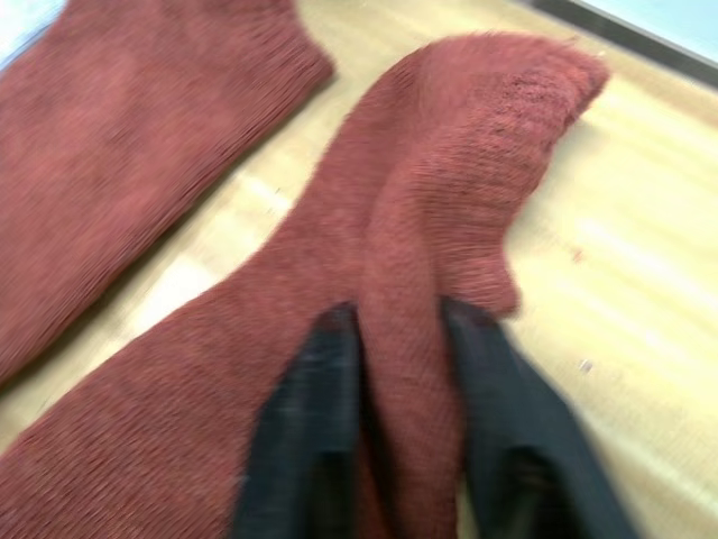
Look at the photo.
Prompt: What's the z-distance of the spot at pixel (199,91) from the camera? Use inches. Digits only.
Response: 5.6

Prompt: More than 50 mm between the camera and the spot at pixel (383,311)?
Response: Yes.

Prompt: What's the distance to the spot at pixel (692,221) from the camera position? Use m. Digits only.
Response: 0.121

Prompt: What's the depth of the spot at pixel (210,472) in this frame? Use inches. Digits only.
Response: 3.3

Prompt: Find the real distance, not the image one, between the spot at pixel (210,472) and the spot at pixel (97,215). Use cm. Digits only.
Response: 8.4

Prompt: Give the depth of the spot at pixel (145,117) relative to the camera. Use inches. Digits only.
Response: 5.4

